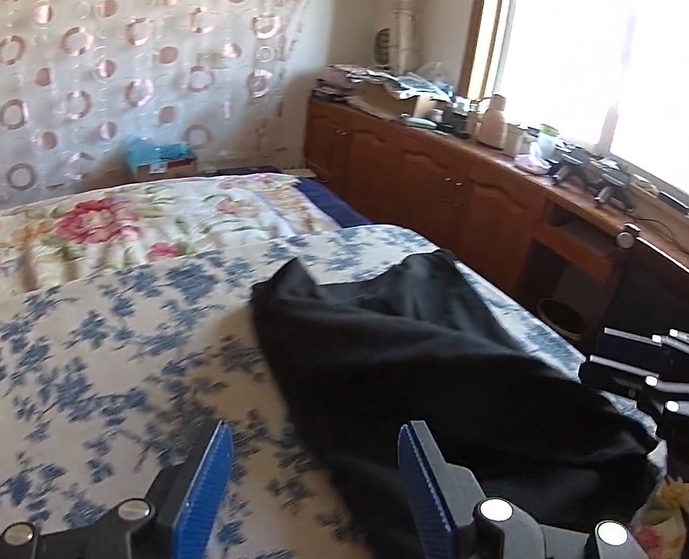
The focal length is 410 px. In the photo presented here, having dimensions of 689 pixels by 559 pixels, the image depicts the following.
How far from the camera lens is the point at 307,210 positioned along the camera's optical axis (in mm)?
1302

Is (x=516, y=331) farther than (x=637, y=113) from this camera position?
No

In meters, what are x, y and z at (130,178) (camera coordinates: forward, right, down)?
(1.787, -1.037, -0.525)

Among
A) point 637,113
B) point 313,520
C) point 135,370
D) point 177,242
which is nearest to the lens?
point 313,520

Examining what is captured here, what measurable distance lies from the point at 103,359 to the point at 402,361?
22.8 centimetres

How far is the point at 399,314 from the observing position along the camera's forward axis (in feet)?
1.13

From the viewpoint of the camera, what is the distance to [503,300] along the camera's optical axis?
459 mm

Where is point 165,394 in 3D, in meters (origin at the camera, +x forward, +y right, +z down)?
(0.263, -0.127, 0.079)

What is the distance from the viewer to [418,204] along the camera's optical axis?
1.73 metres

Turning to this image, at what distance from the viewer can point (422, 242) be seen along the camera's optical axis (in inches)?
21.92

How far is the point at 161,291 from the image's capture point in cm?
36.6

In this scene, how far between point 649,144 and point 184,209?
1774 millimetres

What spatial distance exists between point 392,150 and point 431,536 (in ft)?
6.05

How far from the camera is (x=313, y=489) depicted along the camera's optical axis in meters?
0.22

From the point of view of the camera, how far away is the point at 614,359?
25.0 centimetres

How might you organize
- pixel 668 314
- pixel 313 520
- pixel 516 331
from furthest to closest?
pixel 668 314 > pixel 516 331 > pixel 313 520

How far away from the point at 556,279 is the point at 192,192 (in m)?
1.45

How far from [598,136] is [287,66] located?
157.5 centimetres

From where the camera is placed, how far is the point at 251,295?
0.38 m

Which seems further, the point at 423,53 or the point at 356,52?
the point at 356,52

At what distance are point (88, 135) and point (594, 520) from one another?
84.29 inches

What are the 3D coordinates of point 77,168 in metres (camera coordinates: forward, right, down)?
(1.633, -1.266, -0.575)

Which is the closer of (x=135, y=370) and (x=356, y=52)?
(x=135, y=370)
